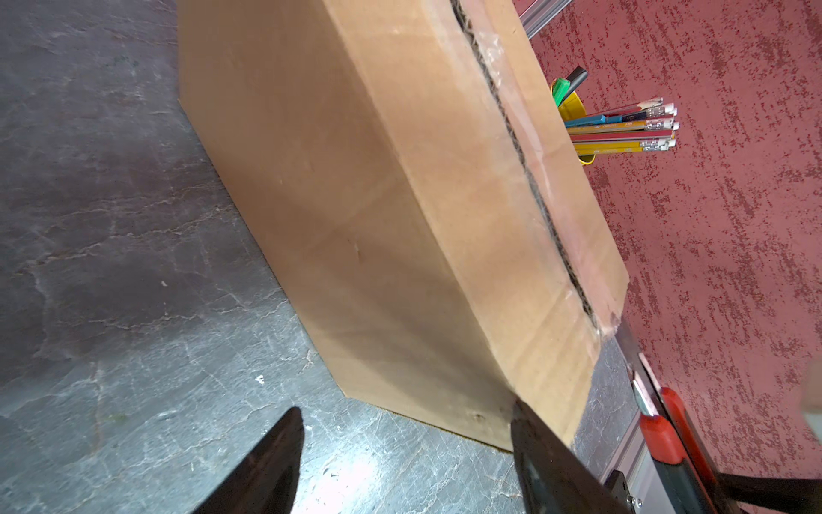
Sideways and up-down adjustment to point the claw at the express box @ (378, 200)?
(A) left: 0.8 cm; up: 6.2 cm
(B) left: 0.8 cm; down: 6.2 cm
A
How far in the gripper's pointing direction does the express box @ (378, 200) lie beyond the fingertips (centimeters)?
2.3 cm
